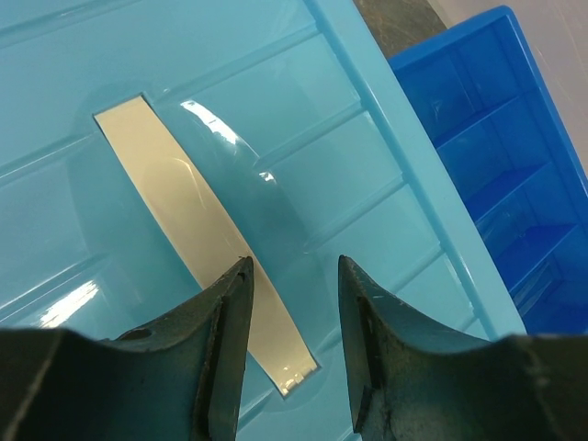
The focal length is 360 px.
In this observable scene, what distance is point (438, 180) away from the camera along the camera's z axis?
184 mm

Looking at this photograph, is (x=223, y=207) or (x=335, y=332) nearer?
(x=223, y=207)

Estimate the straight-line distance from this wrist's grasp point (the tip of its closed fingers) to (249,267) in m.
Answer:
0.021

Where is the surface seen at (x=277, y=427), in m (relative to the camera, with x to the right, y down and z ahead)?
(-0.010, 0.088, 0.152)

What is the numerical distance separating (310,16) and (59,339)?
17.6cm

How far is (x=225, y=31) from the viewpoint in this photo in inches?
6.13

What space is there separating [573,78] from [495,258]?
0.233m

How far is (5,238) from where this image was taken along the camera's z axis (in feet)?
0.395

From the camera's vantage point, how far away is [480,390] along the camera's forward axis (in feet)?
0.131

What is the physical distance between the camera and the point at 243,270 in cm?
12.9

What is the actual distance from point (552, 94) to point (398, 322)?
0.509m

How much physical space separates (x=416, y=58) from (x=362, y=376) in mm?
308

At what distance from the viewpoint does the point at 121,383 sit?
0.045m

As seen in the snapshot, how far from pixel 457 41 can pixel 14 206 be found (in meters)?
0.380

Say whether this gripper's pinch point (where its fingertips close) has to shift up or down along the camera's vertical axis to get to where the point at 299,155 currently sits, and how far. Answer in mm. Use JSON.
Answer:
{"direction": "up", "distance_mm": 50}

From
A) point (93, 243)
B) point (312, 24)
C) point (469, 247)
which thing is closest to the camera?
point (93, 243)

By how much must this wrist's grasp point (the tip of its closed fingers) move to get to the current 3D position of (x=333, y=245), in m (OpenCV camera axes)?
(0.018, -0.008, 0.018)

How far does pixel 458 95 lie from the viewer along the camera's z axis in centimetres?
43.1

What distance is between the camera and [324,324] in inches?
6.43

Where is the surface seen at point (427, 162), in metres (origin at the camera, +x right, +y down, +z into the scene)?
(0.065, -0.030, 0.182)

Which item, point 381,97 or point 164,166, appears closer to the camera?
point 164,166

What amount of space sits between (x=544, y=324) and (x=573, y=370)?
473mm

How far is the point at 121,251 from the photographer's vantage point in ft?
0.437

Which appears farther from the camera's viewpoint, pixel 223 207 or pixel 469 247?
pixel 469 247

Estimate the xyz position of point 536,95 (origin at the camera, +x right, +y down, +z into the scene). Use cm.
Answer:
(24.8, -13.3, 37.4)

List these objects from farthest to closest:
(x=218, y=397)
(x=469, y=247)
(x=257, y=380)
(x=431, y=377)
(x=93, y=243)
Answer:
(x=469, y=247) > (x=257, y=380) > (x=93, y=243) > (x=218, y=397) > (x=431, y=377)

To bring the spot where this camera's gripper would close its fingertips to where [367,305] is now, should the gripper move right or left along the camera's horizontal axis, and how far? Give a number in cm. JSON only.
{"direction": "right", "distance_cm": 2.0}
